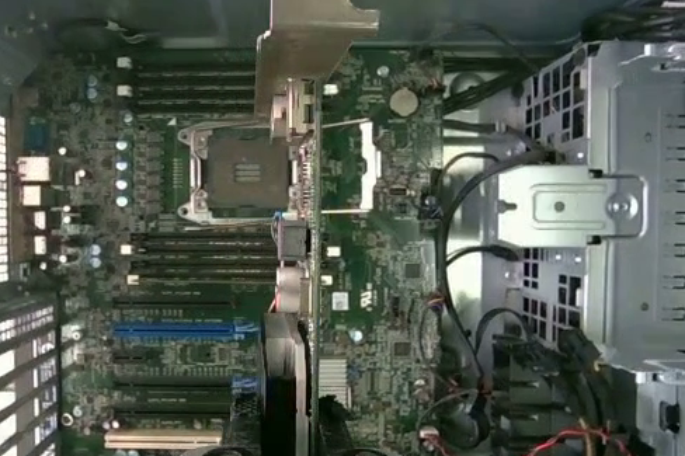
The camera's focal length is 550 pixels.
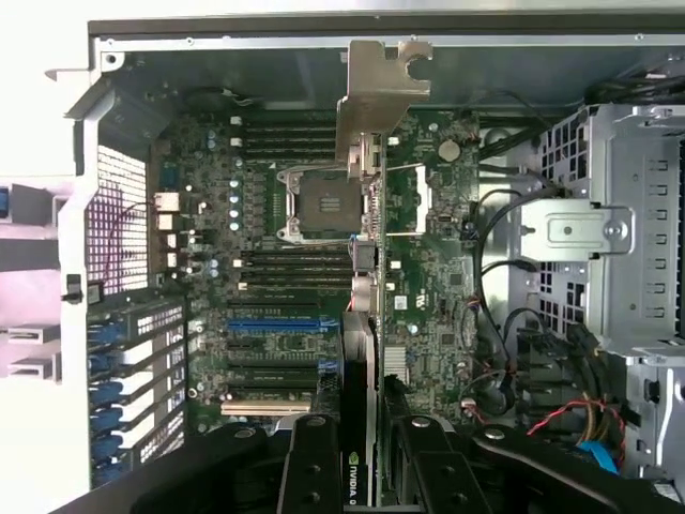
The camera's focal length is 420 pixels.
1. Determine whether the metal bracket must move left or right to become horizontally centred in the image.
left
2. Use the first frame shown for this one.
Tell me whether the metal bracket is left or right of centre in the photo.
right
